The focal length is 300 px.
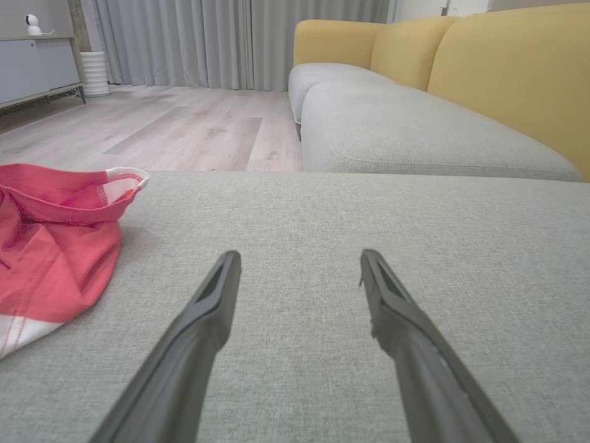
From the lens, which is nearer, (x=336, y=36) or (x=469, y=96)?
(x=469, y=96)

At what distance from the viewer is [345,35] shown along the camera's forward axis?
2.405m

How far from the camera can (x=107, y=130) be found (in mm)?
1852

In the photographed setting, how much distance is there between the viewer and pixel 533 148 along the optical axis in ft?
2.158

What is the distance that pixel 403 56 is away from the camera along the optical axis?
1779 mm

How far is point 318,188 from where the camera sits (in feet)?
1.176

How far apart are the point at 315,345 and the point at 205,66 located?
367.0cm

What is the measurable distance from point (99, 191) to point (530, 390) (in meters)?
0.313

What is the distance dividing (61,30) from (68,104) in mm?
659

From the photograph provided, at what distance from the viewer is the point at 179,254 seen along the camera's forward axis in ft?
0.787

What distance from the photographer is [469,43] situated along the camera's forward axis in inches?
45.93

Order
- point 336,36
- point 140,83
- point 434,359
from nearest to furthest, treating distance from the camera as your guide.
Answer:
point 434,359, point 336,36, point 140,83

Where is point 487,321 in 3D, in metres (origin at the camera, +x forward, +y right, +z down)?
(0.186, 0.123, 0.064)

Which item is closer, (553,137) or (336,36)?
(553,137)

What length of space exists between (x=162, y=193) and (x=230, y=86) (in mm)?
3379

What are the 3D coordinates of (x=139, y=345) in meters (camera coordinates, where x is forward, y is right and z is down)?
(0.170, -0.089, 0.071)

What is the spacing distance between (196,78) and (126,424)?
3791 millimetres

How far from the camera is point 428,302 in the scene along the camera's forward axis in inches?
7.82

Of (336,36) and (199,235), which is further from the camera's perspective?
(336,36)

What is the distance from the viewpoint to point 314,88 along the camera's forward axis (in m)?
1.412

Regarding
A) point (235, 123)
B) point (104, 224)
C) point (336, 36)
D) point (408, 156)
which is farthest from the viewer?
point (336, 36)

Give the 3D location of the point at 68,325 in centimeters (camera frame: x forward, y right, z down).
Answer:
(18.0, -13.8, 6.3)

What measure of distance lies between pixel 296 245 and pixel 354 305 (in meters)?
0.075
